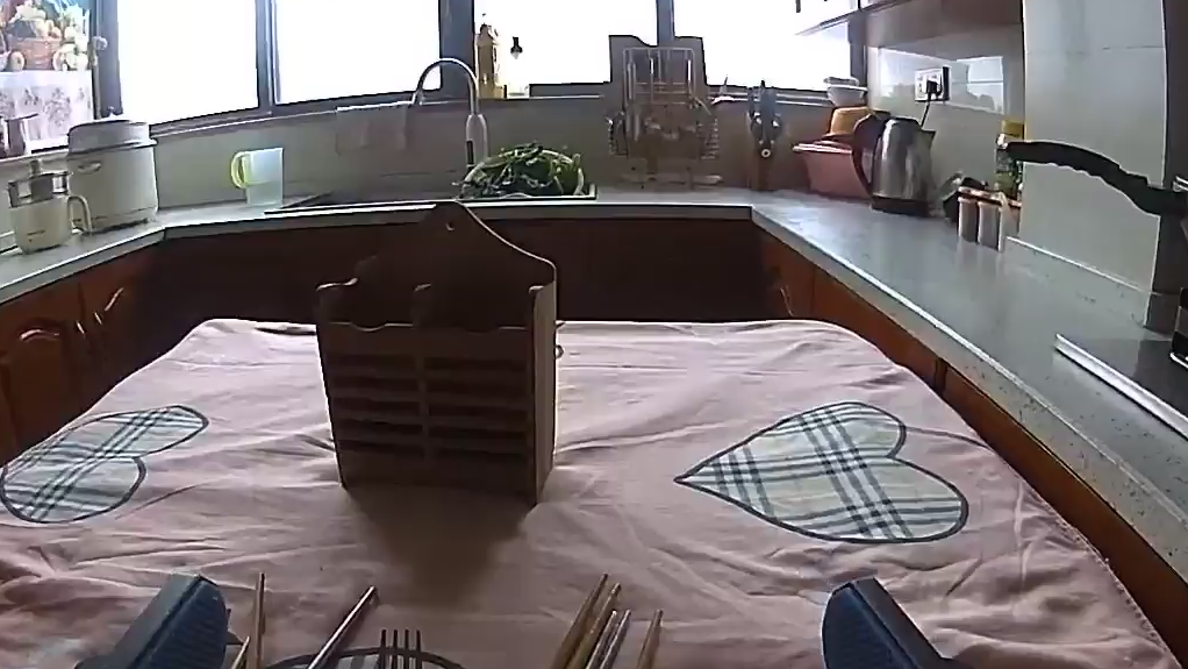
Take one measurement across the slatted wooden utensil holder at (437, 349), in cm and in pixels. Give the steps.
Physical size ≈ 19.3 cm
Edge pixels: (433, 485), (440, 204)
Size in the image = √((440 - 433)² + (485 - 204)²) = 281 px
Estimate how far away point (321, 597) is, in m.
0.37
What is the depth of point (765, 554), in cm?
39.2
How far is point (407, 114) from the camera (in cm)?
203.0
